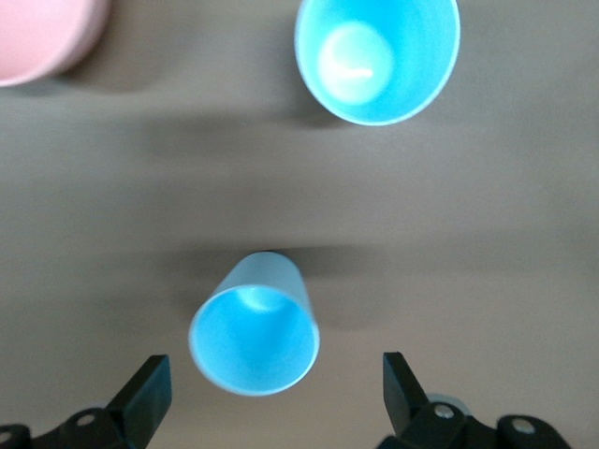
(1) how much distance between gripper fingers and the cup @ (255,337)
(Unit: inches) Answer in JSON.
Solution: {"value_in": 4.6}
